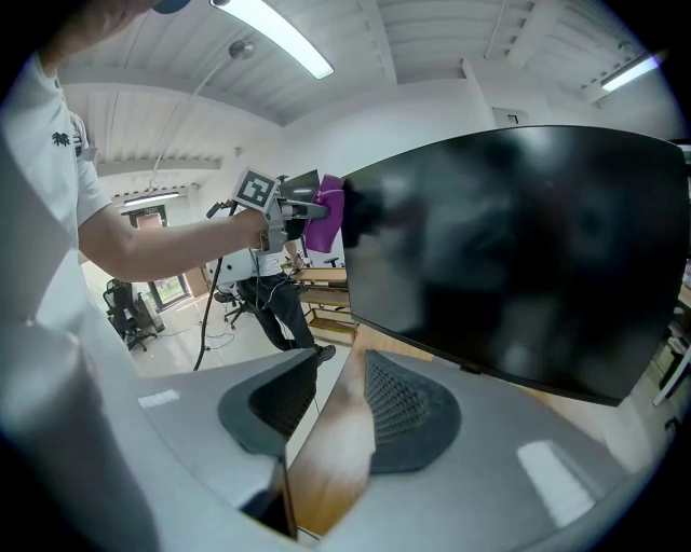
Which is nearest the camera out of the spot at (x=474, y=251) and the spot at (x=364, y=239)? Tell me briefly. Looks like the spot at (x=474, y=251).
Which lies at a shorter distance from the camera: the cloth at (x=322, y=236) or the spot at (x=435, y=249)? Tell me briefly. The spot at (x=435, y=249).
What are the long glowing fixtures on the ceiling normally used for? They are used to light up the room.
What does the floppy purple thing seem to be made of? It seems to be made of soft fabric.
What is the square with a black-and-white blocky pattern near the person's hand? A printed fiducial marker
